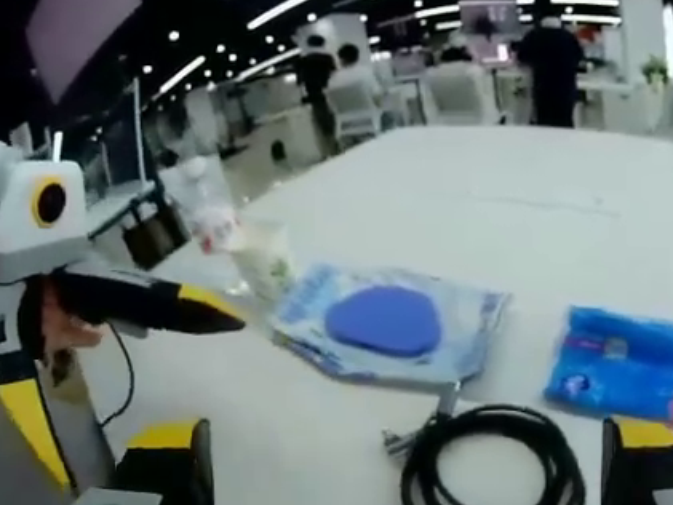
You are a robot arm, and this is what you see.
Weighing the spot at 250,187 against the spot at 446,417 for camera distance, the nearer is the spot at 446,417.
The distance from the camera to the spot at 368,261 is 0.411 m.
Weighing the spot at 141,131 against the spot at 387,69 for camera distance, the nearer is the spot at 141,131.
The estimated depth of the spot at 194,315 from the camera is 0.196 m.
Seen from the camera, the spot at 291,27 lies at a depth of 4.523 m.
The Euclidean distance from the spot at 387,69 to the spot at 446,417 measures 3.914 m.
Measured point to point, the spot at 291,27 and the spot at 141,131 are 5.101 m apart.
